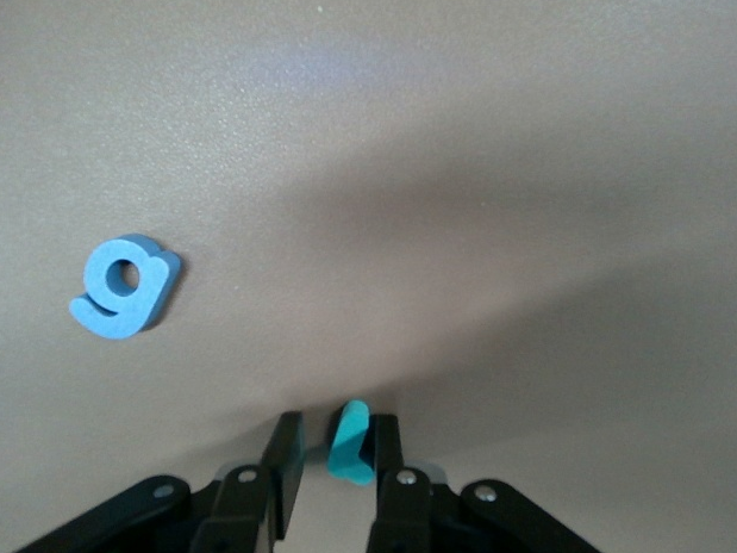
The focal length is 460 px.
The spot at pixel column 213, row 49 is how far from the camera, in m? 0.131
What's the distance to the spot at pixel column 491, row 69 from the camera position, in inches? 5.1
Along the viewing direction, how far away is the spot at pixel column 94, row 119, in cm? 13.6
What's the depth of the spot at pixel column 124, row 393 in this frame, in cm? 15.5
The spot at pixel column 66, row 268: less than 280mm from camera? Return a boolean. True
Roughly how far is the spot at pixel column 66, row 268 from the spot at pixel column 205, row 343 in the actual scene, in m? 0.050
